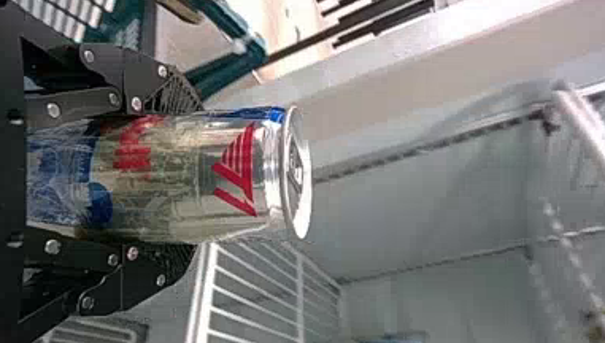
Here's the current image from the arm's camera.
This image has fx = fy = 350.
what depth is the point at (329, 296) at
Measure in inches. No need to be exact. 21 inches.
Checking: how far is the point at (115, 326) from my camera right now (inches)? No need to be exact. 27 inches.
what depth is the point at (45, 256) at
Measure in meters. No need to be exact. 0.10 meters.
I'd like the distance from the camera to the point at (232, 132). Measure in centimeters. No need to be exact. 13 centimeters.
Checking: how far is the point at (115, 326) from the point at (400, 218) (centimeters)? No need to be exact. 61 centimeters.
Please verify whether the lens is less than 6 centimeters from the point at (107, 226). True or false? False.
